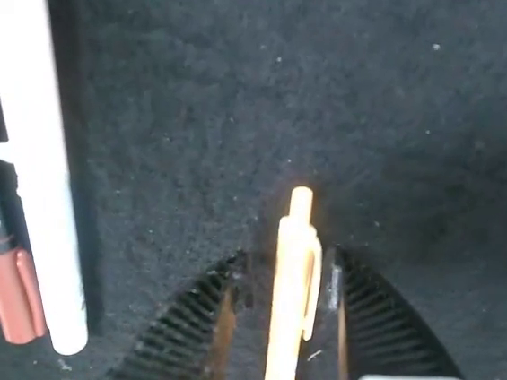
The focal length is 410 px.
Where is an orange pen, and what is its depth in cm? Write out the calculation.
Pixel: (292, 304)
Opposite edges: (271, 307), (315, 311)
Apparent size = sqrt((315 - 271)**2 + (311 - 307)**2) = 44 px
Physical size ~ 1.4 cm
Depth = focal length * physical size / apparent size = 410 * 1.4 / 44 = 13.0 cm
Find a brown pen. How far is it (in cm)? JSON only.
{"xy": [14, 297], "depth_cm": 13.0}
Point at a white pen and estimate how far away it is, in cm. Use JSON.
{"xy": [48, 179], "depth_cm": 10.8}
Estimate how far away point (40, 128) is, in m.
0.102
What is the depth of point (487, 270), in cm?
12.4
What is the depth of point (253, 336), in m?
0.144
